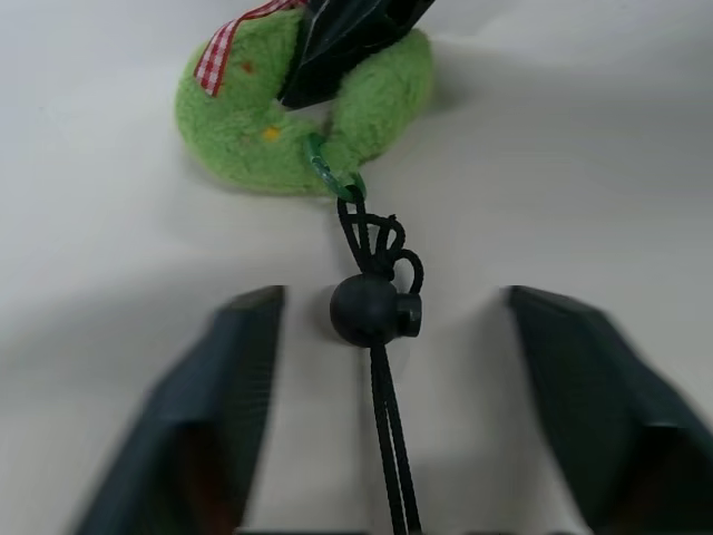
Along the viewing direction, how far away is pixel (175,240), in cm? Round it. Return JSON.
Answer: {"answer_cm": 11}
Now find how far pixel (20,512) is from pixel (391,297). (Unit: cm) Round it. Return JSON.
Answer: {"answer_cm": 8}
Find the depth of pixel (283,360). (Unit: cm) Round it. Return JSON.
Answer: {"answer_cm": 10}
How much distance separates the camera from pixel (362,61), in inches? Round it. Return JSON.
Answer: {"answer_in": 5}
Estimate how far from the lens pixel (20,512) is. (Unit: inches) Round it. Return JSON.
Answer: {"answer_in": 3}
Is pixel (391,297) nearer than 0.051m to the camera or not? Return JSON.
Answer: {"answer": false}
